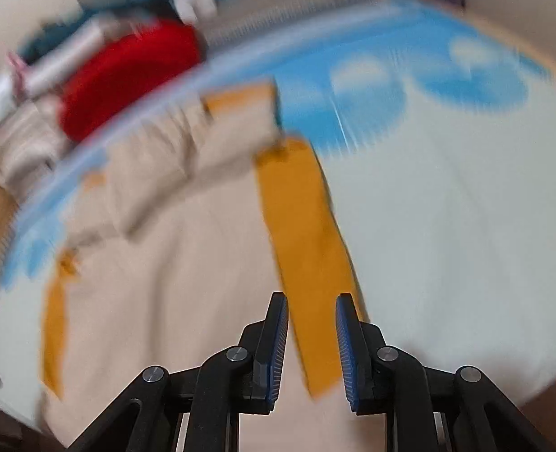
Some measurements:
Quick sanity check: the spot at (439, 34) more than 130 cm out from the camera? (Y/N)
N
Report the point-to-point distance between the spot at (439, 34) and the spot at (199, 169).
~73.0 cm
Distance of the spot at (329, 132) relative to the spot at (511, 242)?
~31.4 cm
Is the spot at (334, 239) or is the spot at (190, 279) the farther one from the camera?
the spot at (190, 279)
